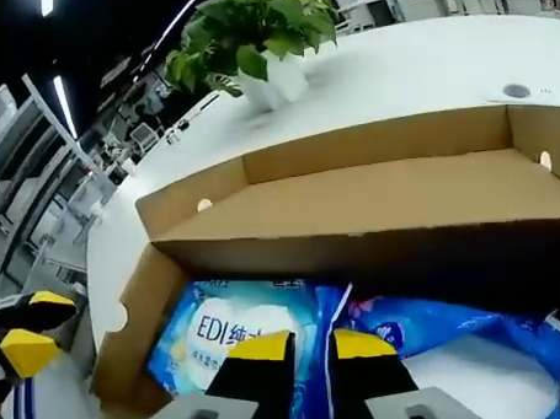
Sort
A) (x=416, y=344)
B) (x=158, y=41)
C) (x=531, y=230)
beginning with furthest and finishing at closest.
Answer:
(x=158, y=41) → (x=416, y=344) → (x=531, y=230)

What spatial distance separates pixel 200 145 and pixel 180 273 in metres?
0.547

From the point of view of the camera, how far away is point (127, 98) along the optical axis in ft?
15.536

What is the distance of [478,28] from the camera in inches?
14.42

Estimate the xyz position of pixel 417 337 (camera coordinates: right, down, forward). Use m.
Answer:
(0.053, 0.050, 0.082)

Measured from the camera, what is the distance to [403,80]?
0.346 m

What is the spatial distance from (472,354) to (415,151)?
0.556 feet

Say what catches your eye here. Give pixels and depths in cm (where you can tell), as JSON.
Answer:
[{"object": "wipes pack", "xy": [241, 338]}, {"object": "open box", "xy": [371, 192], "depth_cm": 14.3}]

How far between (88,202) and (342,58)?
6.708 feet

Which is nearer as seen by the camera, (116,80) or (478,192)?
(478,192)

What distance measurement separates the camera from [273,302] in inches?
5.90

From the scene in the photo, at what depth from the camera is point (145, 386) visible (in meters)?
0.166

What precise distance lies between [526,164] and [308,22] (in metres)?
0.431

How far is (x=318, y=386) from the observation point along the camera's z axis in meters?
0.104

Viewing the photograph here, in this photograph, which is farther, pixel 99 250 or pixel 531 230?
pixel 99 250

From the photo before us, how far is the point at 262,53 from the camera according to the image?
1.360 feet

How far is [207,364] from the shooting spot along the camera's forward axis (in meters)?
0.153

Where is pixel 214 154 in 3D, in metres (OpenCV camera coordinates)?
(-0.147, -0.123, 0.560)
